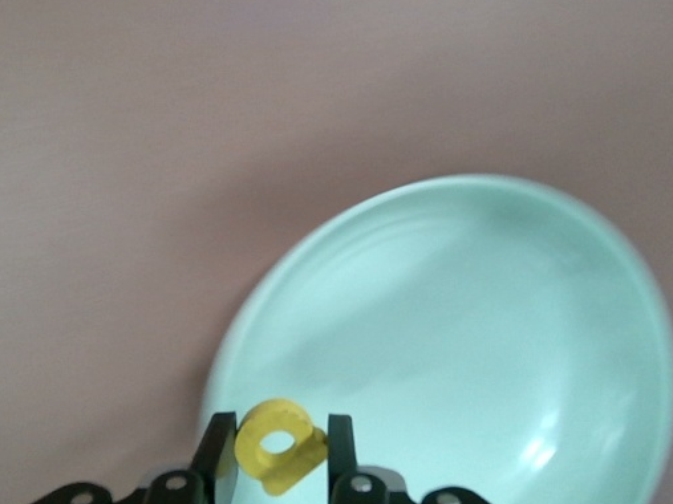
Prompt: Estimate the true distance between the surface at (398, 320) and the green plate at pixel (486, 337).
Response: About 4.1 cm

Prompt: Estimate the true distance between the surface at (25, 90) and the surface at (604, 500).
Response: About 29.5 cm

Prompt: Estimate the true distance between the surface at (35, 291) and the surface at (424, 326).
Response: About 15.4 cm

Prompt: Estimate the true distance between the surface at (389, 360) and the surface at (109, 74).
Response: About 15.6 cm

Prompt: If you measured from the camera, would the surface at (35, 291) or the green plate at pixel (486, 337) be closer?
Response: The surface at (35, 291)

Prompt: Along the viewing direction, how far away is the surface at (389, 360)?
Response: About 21.7 cm

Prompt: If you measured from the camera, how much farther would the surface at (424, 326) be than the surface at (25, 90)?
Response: About 3.9 cm

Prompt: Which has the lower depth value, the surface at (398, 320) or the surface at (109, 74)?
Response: The surface at (109, 74)

